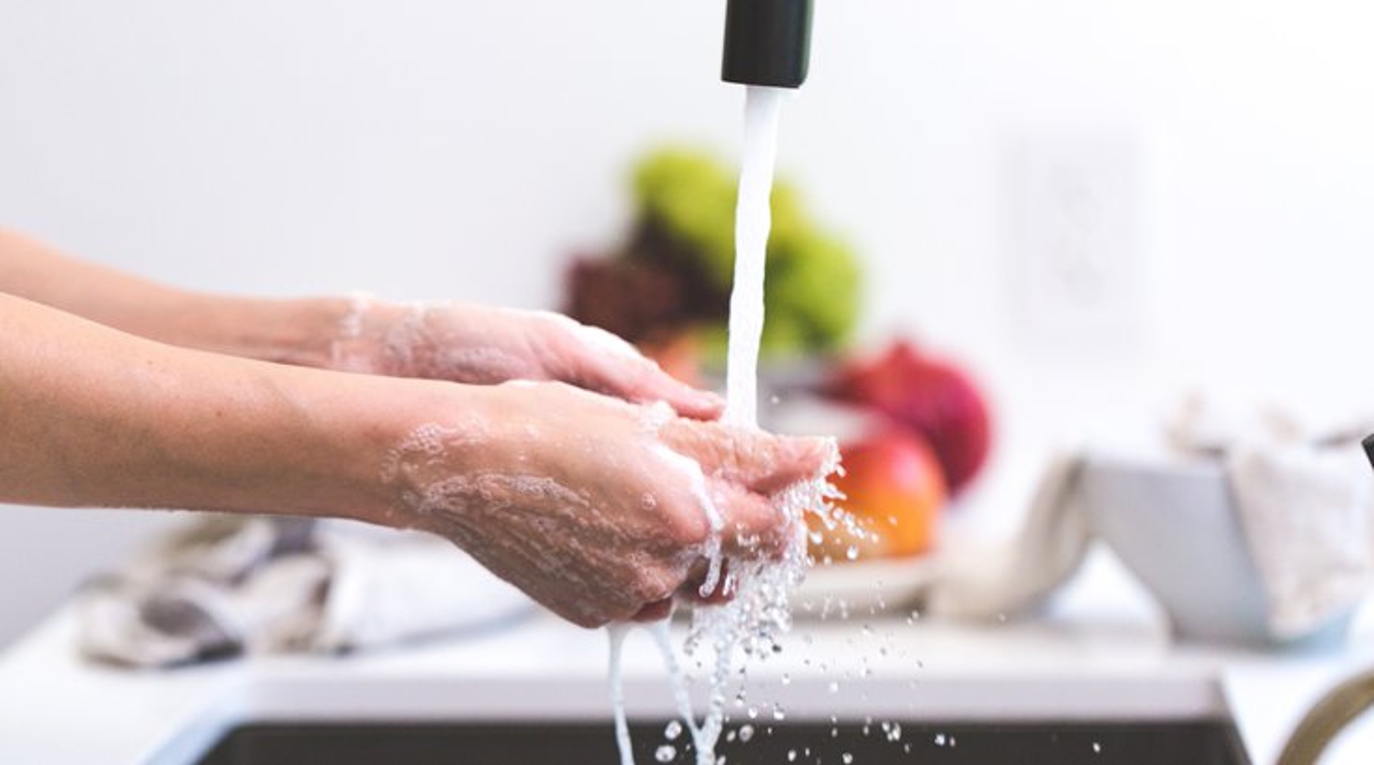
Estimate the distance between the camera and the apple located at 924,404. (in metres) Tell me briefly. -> It's about 1.95 meters away.
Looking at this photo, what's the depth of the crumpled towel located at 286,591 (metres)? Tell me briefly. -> About 1.69 meters from the camera.
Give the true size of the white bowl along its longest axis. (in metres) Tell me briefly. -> Best guess, 0.16 meters.
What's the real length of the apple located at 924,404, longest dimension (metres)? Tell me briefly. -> Around 0.11 meters, longest side.
